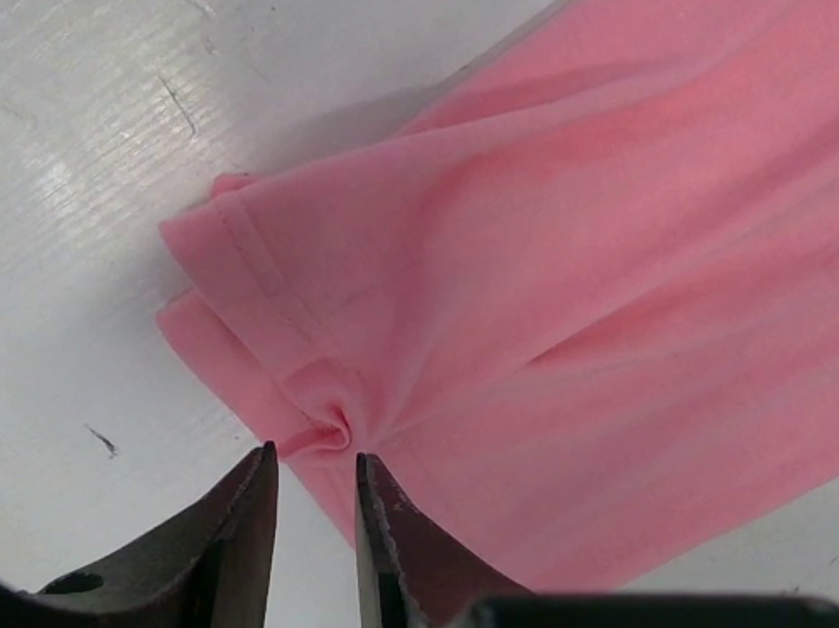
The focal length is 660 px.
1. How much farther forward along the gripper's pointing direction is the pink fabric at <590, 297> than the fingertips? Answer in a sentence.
The pink fabric at <590, 297> lies ahead of the gripper tips, along the gripper axis, by 7.5cm.
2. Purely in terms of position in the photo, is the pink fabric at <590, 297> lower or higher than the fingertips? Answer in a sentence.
The pink fabric at <590, 297> is higher in the photo.
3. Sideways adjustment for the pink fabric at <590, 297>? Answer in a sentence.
To be in line with the pink fabric at <590, 297>, the fingertips should slide 8.4cm to the right.
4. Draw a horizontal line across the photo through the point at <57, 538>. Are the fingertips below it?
No.
